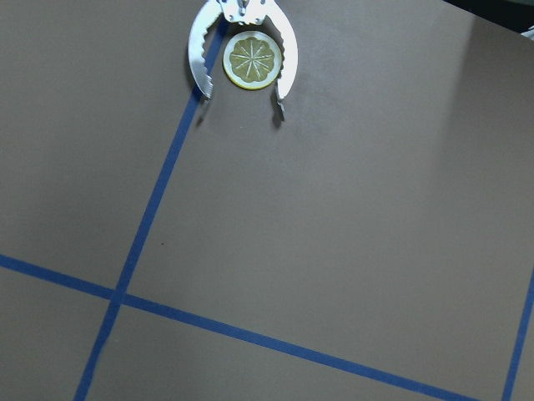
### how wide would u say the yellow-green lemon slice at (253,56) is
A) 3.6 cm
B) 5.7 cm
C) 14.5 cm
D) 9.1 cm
B)

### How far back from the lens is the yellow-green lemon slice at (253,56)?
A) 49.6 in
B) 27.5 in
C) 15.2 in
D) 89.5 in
C)

